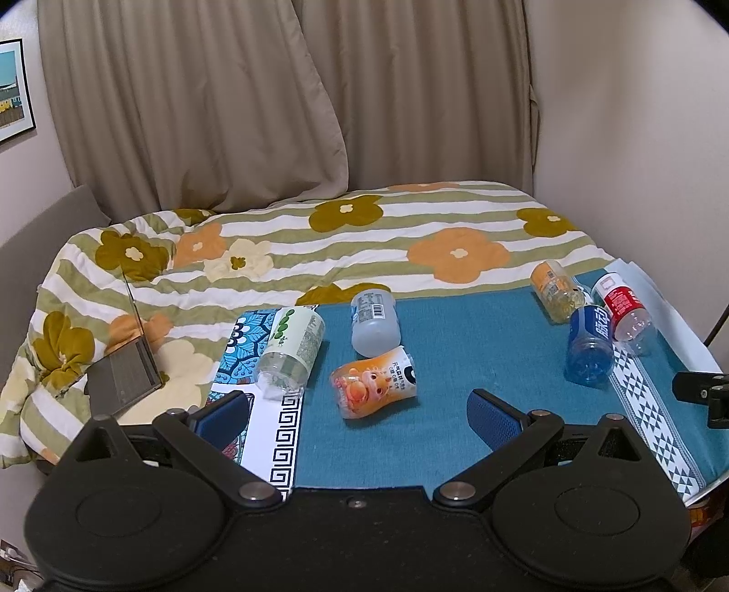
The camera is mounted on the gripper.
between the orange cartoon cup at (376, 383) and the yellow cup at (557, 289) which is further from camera That would be the yellow cup.
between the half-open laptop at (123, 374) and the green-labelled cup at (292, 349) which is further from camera That would be the half-open laptop.
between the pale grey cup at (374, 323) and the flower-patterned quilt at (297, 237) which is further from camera That would be the flower-patterned quilt.
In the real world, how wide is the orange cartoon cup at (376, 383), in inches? Maybe 2.1 inches.
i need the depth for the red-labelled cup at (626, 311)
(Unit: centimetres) I'd say 35.9 centimetres.
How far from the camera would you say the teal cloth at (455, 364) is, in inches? The depth is 16.1 inches.
